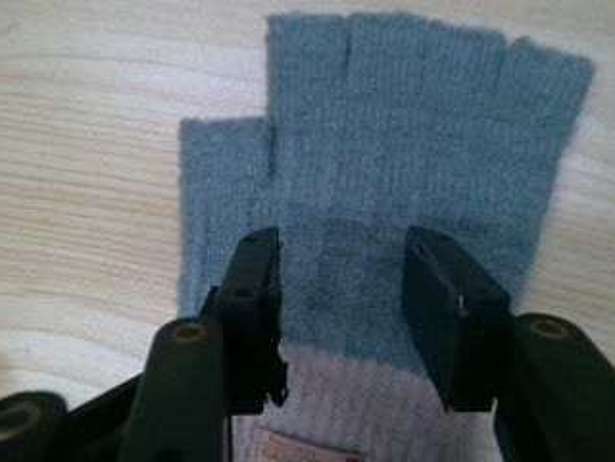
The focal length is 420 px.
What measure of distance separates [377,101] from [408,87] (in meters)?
0.010

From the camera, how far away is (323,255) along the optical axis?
0.113m

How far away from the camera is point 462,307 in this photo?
2.76 inches

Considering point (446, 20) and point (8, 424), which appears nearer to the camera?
point (8, 424)

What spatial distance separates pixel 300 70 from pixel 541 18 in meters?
0.075

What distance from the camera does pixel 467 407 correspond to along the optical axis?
0.240 feet

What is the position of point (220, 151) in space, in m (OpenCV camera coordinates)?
(-0.029, -0.026, 0.137)

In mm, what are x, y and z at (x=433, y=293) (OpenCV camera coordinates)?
(24, 12, 80)

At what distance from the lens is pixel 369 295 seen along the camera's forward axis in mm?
110

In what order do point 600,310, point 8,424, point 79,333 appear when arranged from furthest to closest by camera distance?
1. point 79,333
2. point 600,310
3. point 8,424

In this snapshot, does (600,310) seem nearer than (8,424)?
No

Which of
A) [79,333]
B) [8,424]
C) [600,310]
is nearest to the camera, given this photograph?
[8,424]

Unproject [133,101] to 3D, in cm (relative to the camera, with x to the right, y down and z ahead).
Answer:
(-6.1, -4.5, 14.5)

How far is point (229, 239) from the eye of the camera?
121mm

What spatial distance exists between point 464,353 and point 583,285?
71 millimetres

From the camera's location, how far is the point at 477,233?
0.362 ft

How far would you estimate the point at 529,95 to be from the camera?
0.123 m

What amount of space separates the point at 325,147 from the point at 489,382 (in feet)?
0.272

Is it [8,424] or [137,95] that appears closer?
[8,424]

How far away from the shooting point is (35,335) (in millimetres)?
143

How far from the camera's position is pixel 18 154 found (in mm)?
150

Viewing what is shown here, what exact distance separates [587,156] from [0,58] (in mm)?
204

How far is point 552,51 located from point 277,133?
0.282 feet
